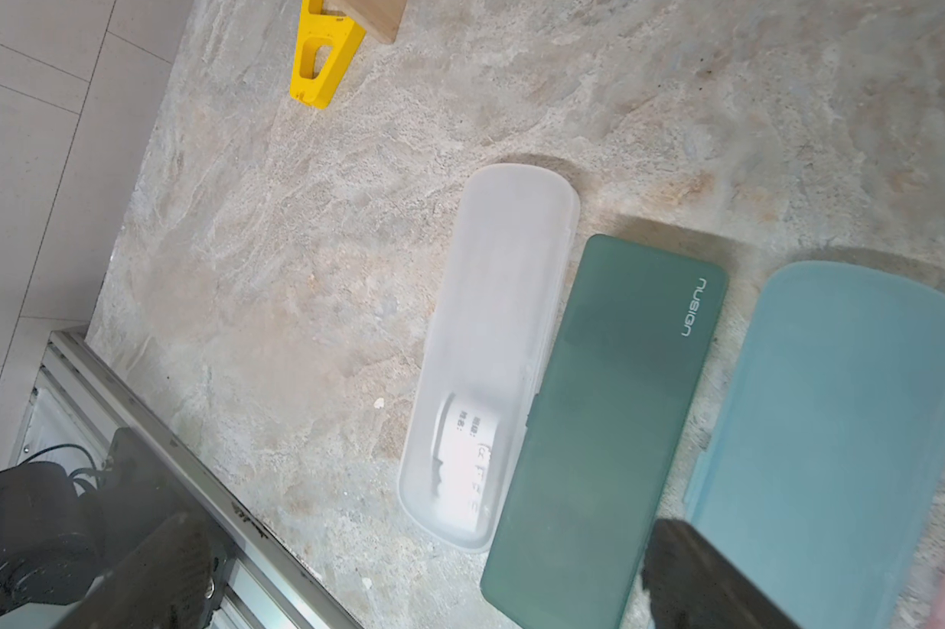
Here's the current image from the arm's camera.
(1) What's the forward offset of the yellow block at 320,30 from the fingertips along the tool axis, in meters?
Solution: About 0.41 m.
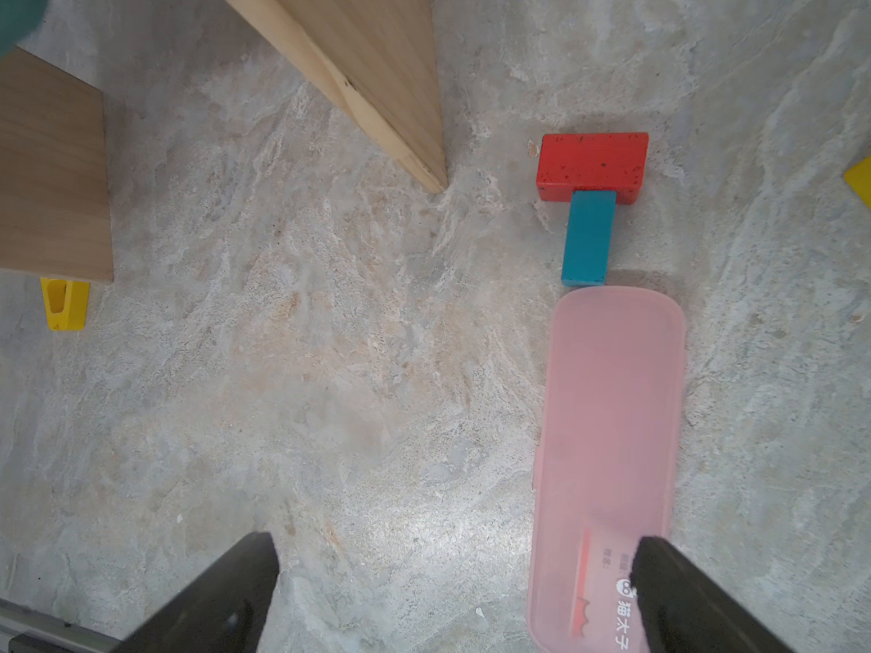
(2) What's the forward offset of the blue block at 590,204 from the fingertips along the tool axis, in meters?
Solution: About 0.17 m.
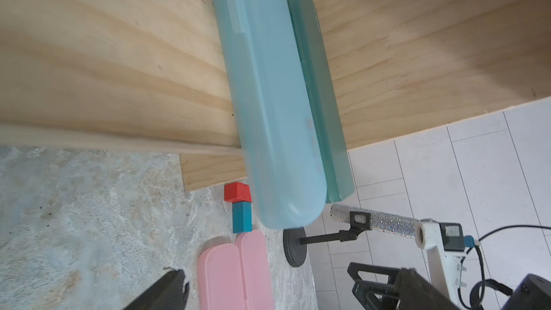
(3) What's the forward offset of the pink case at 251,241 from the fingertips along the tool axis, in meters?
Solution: About 0.25 m.
